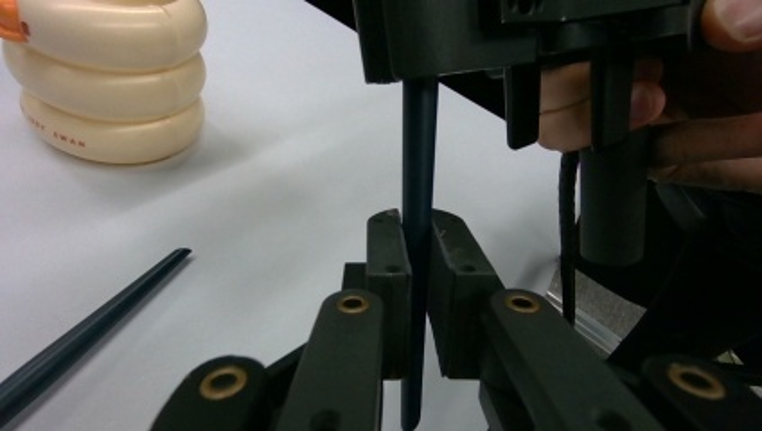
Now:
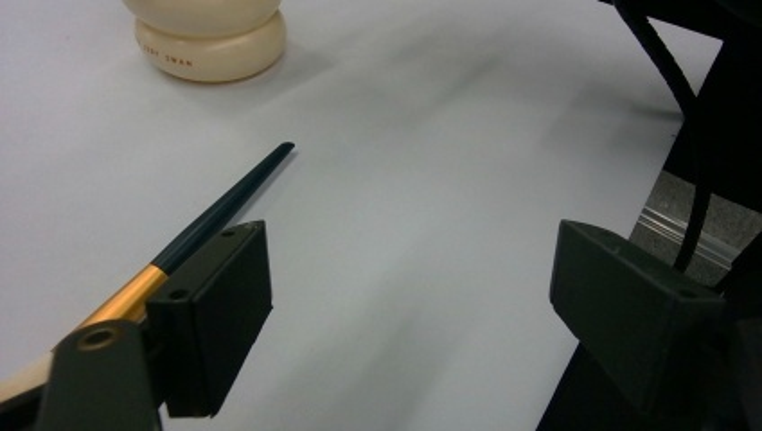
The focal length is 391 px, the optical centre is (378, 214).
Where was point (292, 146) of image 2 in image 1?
[188, 252]
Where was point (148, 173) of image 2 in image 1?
[0, 275]
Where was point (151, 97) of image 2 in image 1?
[28, 175]
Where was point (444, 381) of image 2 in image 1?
out of view
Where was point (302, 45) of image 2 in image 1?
[221, 128]
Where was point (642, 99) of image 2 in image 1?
[534, 216]
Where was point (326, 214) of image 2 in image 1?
[215, 335]
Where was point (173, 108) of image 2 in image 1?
[54, 191]
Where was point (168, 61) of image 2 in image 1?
[55, 138]
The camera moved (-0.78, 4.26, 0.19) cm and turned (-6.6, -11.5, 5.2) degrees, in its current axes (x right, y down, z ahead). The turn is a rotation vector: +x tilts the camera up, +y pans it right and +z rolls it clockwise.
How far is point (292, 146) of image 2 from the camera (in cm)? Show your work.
Match in image 1: (188, 252)
Lens distortion: small
With the camera's turn undone = (188, 252) rotated by (6.6, 11.5, -5.2) degrees = (280, 218)
Disparity in y = 218 - 146 = 72 px
Pixels from centre = 218 - 214 = 4 px
Depth = (focal length * move down - pixels from centre * move ahead) / disparity = (391 * 4.26 - 4 * 0.19) / 72 = (1665.66 - 0.76) / 72 = 1664.9 / 72 = 23.1 cm
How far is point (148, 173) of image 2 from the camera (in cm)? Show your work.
Match in image 1: (0, 275)
Lens distortion: small
With the camera's turn undone = (0, 275) rotated by (6.6, 11.5, -5.2) degrees = (136, 249)
Disparity in y = 249 - 173 = 76 px
Pixels from centre = 249 - 214 = 35 px
Depth = (focal length * move down - pixels from centre * move ahead) / disparity = (391 * 4.26 - 35 * 0.19) / 76 = (1665.66 - 6.65) / 76 = 1659.01 / 76 = 21.8 cm
